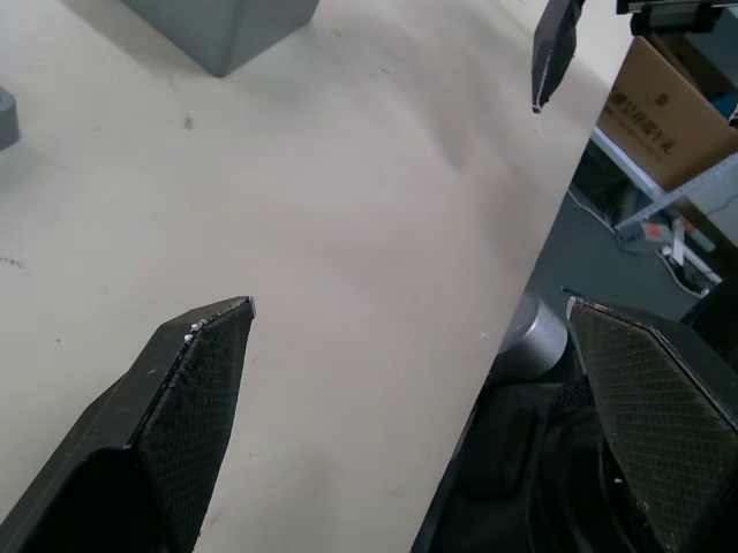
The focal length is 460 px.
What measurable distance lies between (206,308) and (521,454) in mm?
250

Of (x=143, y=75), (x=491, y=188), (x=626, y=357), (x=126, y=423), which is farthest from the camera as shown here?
(x=491, y=188)

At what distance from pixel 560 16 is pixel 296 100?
14.7cm

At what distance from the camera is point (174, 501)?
0.208 feet

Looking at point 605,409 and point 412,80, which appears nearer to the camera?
point 605,409

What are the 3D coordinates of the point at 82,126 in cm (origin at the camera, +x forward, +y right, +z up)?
(14.6, -9.4, 4.8)

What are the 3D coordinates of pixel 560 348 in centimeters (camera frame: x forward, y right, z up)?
(36.6, 15.3, -6.0)

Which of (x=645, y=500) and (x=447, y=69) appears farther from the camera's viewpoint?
(x=447, y=69)

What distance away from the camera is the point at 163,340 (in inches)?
2.84

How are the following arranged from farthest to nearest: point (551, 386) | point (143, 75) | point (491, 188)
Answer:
point (551, 386)
point (491, 188)
point (143, 75)

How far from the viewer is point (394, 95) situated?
0.235m

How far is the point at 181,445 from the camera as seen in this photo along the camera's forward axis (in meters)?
0.065

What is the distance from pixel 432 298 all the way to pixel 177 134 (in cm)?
11.6

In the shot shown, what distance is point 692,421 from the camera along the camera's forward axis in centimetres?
6.3

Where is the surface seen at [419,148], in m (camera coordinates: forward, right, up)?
(0.225, 0.024, 0.063)

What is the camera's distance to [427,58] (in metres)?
0.266

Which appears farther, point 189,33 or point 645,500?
point 189,33

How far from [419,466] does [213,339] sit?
0.324ft

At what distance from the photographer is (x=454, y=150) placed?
23.9 cm

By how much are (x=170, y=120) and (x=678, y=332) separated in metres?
0.166

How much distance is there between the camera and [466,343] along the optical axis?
0.185 meters

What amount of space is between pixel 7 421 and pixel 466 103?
0.253 meters

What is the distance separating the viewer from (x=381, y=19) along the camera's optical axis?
10.29 inches
